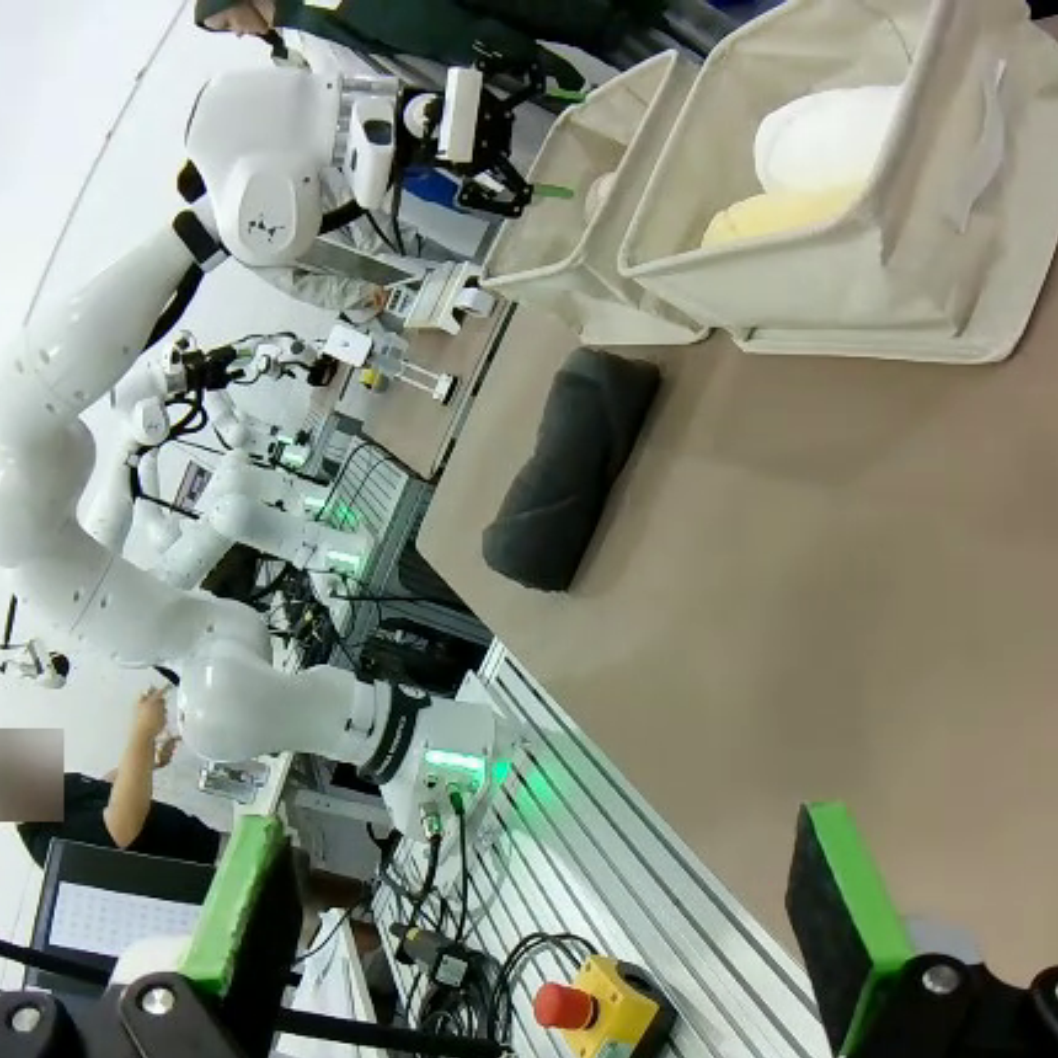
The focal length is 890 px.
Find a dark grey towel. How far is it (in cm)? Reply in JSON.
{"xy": [574, 466], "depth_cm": 72.9}
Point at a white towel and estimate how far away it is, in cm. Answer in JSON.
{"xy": [847, 126], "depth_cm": 48.2}
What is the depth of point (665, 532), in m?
0.667
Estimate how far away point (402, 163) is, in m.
0.670
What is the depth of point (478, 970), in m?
0.943
